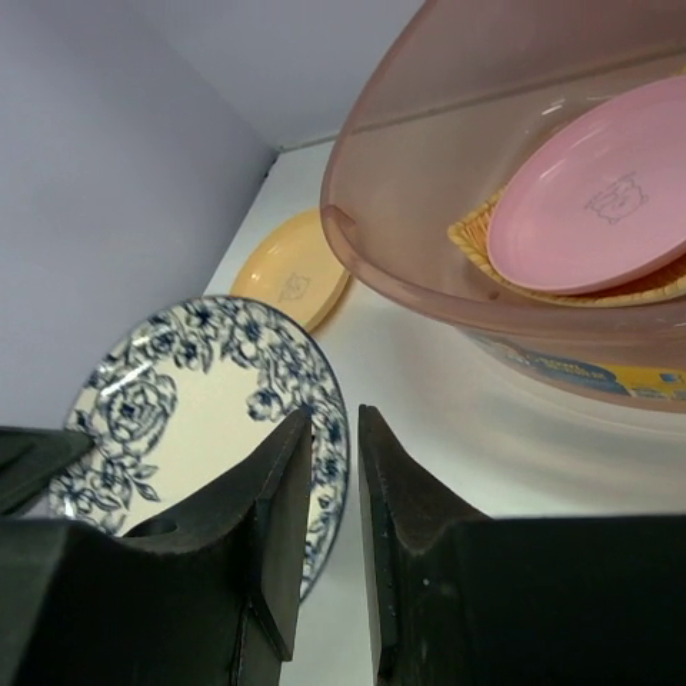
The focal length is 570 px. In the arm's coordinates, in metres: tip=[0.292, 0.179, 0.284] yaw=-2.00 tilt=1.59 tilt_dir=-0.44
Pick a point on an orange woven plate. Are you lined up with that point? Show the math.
Orange woven plate: at (673, 276)
Where the gripper would land if it went straight down: (628, 629)
Gap right in the image ~ 0.097 m
Gap up in the image ~ 0.170 m
Image right, in the arm's axes = (cos(yaw), sin(yaw)) = (cos(-2.00), sin(-2.00)) = (-0.416, -0.909)
Image up, in the arm's axes = (-sin(yaw), cos(yaw)) = (0.909, -0.416)
Move = gap right * image right + gap up * image up = 0.097 * (-0.416, -0.909) + 0.170 * (0.909, -0.416) = (0.114, -0.159) m
Target = tip + move = (0.292, 0.179) + (0.114, -0.159) = (0.406, 0.020) m
Distance to move = sqrt(0.114**2 + (-0.159)**2) = 0.196 m
Lined up (within 0.02 m)? 0.196 >= 0.02, so no
